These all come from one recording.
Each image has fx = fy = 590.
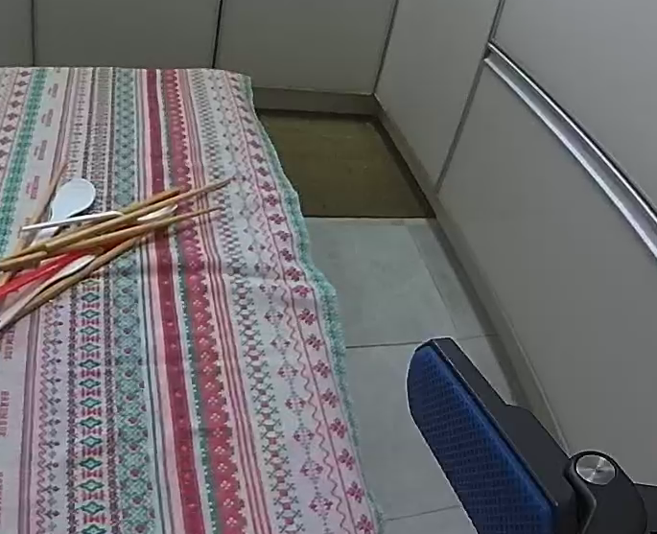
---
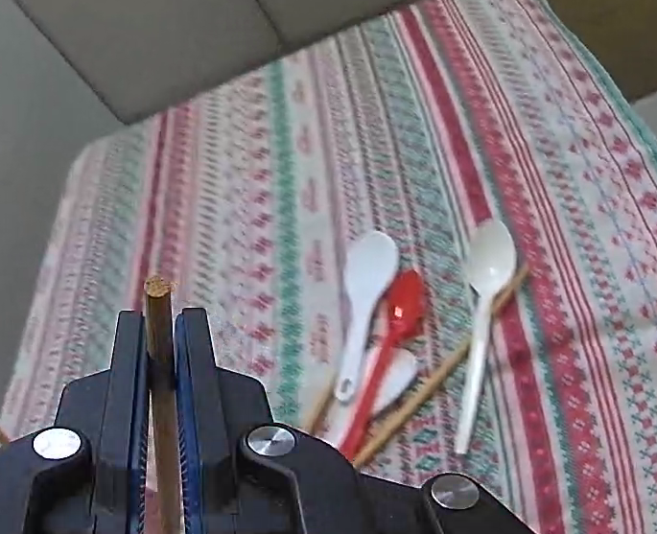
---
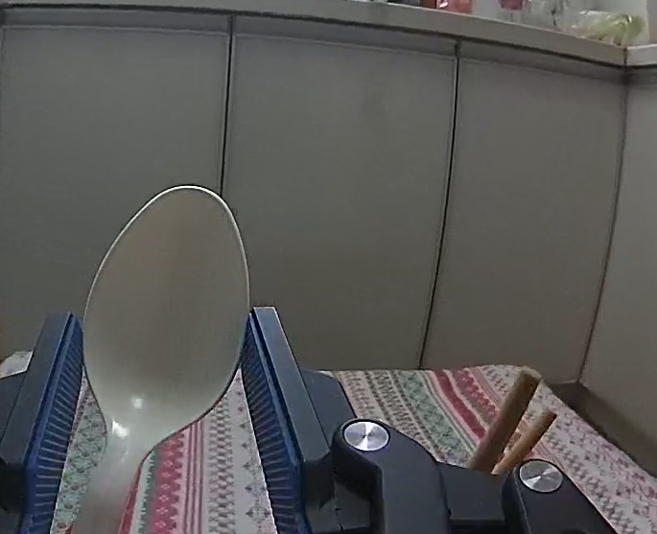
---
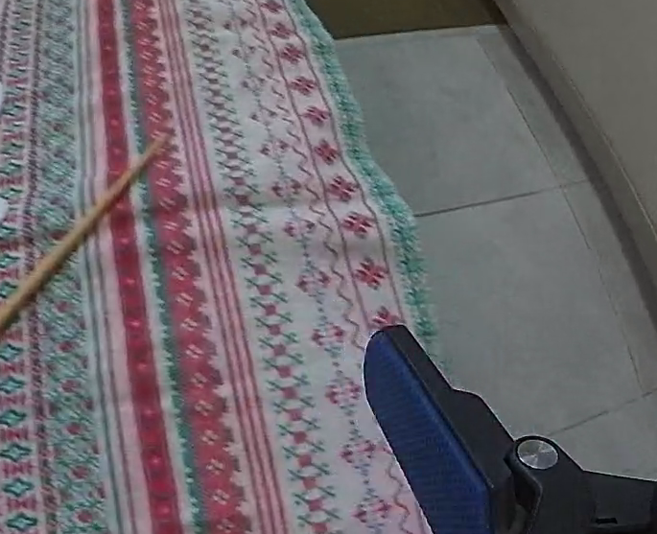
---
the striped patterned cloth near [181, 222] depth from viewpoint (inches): 12.3
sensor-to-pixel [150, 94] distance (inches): 13.9
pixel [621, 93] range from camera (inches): 25.4
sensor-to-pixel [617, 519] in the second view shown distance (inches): 11.3
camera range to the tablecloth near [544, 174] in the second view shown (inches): 16.9
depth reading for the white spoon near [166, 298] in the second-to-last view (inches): 4.9
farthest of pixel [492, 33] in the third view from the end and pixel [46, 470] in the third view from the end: pixel [492, 33] in the third view from the end
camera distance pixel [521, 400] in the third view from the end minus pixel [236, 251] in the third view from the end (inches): -6.5
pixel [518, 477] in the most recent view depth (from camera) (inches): 3.2
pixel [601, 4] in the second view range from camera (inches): 35.9
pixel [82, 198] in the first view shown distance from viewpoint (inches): 22.5
